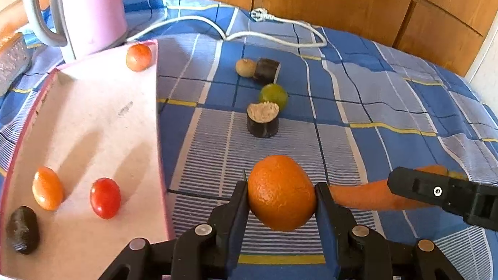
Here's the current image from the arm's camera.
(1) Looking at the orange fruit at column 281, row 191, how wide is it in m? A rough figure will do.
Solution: Around 0.03 m, I'd say.
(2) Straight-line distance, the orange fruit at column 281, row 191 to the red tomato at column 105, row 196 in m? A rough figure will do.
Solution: roughly 0.13 m
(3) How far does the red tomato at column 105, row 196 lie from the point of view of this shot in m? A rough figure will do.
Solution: 0.12 m.
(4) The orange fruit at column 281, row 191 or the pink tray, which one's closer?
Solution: the orange fruit
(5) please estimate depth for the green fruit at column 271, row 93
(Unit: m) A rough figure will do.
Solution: Somewhere near 0.23 m.
